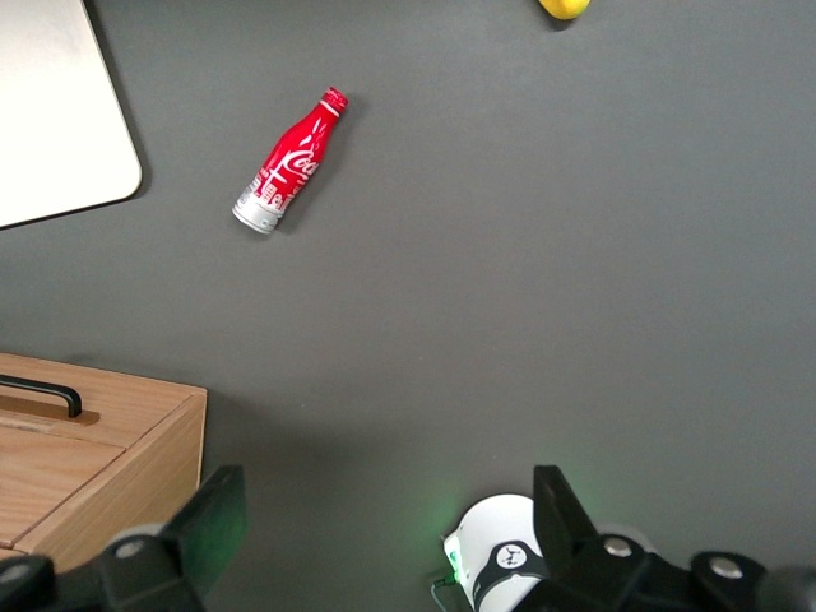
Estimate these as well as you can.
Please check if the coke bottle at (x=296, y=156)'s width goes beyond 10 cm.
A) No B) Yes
A)
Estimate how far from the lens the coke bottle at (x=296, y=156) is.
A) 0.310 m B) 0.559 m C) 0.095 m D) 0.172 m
B)
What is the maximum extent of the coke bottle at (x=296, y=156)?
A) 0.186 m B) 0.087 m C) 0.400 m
A)
